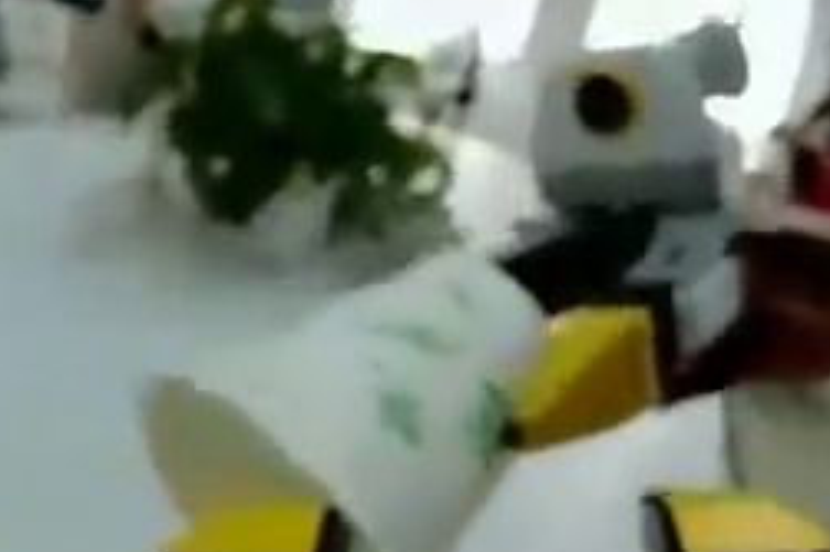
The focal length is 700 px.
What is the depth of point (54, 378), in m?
0.473
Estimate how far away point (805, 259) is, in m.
0.264
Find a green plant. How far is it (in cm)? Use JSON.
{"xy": [269, 104], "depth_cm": 70.4}
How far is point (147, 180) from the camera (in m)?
0.971
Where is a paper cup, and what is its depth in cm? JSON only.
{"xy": [365, 411], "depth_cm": 12.5}
